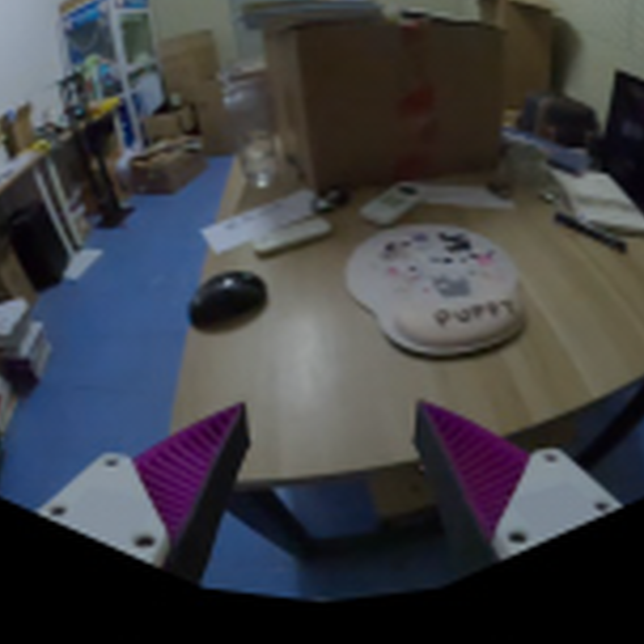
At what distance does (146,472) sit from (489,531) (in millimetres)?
98

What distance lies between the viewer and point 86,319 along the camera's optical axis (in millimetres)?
1621

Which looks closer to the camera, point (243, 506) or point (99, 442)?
point (243, 506)

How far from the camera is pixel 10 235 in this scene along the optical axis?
5.112 ft

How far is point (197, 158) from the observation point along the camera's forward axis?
270.6 cm

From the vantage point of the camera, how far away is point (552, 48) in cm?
158.7

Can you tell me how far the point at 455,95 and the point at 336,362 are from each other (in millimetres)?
536

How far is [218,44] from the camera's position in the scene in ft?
9.197

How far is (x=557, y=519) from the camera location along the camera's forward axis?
0.068m

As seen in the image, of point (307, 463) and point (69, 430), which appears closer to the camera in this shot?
point (307, 463)

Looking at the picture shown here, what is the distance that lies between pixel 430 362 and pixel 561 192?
1.651ft

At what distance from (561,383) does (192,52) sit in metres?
3.500

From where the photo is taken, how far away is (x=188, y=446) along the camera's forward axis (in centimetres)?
11.9

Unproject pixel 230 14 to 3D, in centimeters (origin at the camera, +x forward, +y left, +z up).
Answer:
(260.0, 91.6, 294.1)

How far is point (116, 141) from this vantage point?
2591 millimetres

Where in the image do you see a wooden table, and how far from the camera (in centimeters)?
[379,366], 37.6 centimeters

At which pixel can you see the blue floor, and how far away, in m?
(112,324), 1.597 m

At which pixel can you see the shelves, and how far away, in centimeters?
[112,57], 220.9 centimeters

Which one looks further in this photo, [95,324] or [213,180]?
[213,180]

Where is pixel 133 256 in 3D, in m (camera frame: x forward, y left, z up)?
(2.000, 1.135, 0.361)
